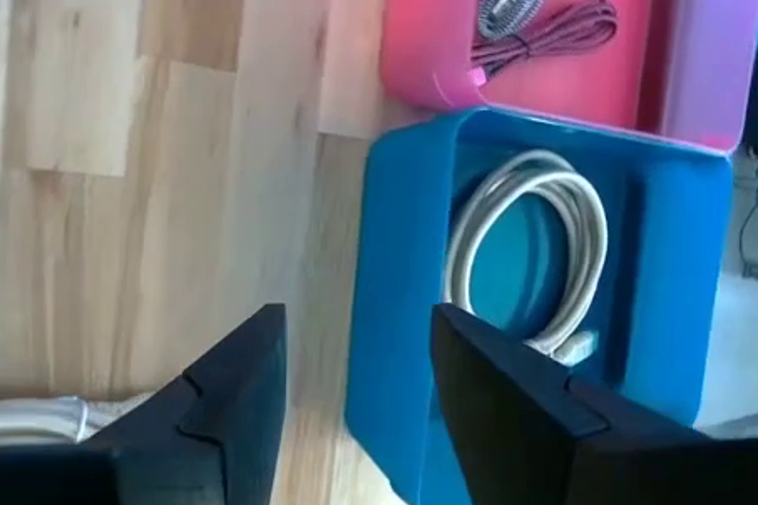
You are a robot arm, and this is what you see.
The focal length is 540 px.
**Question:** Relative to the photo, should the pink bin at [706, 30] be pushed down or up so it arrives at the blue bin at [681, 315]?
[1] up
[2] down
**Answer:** 2

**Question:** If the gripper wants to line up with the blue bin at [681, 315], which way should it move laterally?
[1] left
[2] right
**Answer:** 2

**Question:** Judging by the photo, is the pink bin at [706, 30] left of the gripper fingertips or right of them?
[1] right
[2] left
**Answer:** 1

